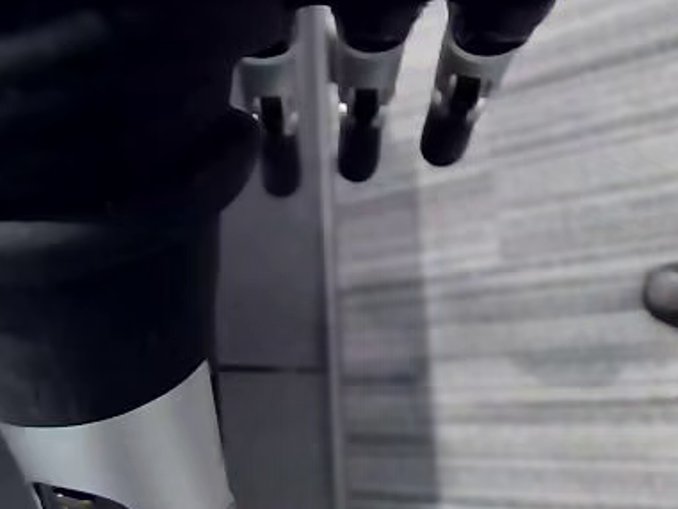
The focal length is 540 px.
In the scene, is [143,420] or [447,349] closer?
[143,420]

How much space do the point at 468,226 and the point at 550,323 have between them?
0.149 metres

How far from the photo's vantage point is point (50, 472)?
6.6 cm

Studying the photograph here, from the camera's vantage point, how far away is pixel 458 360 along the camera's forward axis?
2.114 feet

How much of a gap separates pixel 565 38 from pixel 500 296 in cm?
31.6

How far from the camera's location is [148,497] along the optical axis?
0.071 m

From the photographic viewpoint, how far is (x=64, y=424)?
0.063 meters

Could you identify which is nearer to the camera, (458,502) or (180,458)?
(180,458)

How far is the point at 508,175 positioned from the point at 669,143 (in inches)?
6.58

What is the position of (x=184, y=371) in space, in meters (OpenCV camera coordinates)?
(-0.020, 0.015, 0.069)

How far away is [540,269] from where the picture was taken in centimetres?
61.5

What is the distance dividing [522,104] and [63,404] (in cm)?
67.8

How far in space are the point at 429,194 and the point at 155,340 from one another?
657mm

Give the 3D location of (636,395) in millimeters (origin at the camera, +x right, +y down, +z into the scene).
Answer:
(304, 144, 548)

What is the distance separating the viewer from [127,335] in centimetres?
6.1

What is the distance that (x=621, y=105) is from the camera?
599 millimetres

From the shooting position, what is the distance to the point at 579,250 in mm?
597

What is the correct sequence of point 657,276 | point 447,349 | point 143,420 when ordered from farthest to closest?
point 447,349
point 657,276
point 143,420

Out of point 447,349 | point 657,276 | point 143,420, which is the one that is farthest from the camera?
point 447,349

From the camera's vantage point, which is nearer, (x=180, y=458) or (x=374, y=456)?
(x=180, y=458)

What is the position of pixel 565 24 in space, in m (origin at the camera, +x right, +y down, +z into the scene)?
(0.270, -0.275, 0.648)

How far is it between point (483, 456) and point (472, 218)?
0.281 m

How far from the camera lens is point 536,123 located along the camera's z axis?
64.4cm
